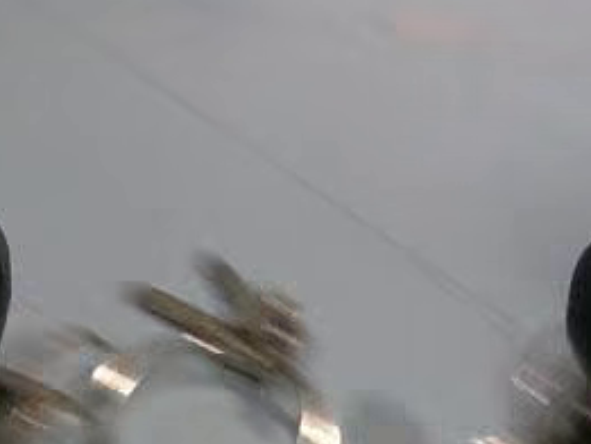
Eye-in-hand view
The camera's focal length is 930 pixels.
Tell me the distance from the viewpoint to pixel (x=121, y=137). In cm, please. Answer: roughly 28.2cm
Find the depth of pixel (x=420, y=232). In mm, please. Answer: roughly 255mm
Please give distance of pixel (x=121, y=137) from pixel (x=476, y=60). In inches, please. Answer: roughly 7.3in
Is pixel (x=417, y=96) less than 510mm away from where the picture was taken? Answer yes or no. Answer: yes
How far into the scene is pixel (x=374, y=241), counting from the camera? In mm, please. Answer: roughly 246mm
